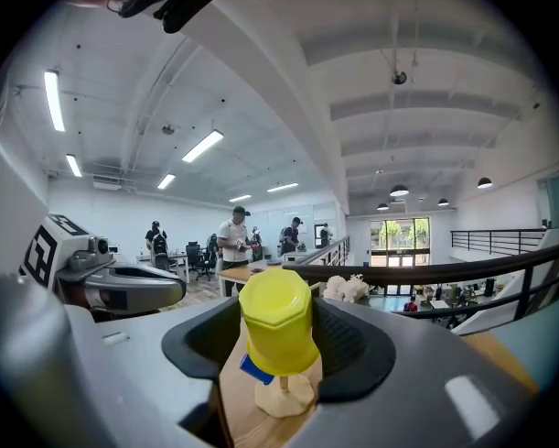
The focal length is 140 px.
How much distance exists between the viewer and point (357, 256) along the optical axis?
6352 mm

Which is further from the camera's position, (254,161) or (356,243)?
(356,243)

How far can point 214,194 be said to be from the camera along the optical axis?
609.1 centimetres

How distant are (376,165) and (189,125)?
5.873 metres

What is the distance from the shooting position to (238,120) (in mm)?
2594

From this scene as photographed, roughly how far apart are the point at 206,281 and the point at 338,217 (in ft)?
16.488

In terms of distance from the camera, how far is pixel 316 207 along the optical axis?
18.067 feet

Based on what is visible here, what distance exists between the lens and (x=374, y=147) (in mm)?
3313

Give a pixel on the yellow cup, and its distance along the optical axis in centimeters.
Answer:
[276, 326], 7.3 centimeters

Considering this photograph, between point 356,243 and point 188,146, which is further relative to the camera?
point 356,243

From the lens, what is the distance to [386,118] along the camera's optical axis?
92.85 inches

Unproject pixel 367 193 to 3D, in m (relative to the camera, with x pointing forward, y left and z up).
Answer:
(6.014, -4.245, 1.479)

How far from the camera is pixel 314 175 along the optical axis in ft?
17.830

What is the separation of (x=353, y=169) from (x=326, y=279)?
17.879 ft

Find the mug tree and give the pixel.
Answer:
(282,398)

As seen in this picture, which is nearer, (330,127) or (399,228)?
(330,127)

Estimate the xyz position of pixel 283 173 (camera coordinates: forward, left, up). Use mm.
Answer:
(5401, -152, 2027)

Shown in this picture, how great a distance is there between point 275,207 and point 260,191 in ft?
3.632

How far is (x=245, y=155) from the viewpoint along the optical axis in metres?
4.034
